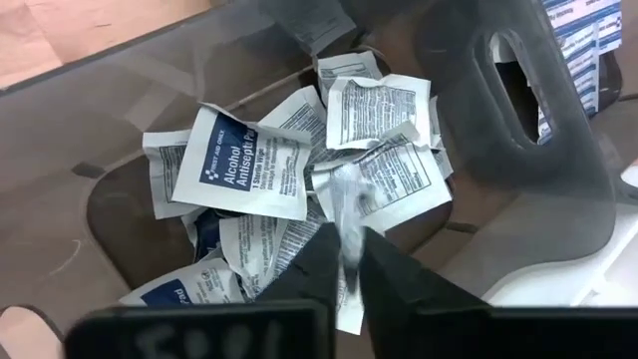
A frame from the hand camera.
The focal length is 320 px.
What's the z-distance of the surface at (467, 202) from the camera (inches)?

7.9 in

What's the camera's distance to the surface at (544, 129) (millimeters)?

140 mm

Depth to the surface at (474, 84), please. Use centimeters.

15.5 cm

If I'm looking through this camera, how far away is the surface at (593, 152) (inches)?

5.1 in

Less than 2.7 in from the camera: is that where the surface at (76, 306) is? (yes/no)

No

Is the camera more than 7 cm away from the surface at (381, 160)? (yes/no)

Yes

